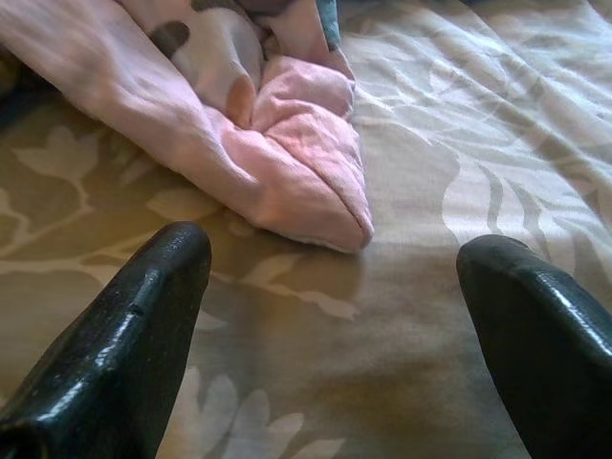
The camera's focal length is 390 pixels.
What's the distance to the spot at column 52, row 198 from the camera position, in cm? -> Approximately 13.6 cm
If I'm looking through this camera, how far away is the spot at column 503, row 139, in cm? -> Approximately 18.5 cm
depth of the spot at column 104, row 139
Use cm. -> Approximately 15.1 cm
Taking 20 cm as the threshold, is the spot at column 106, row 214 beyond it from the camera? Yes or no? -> No
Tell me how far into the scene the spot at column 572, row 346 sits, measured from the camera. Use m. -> Approximately 0.061 m
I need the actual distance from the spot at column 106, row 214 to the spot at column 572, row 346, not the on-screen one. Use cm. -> Approximately 13.7 cm
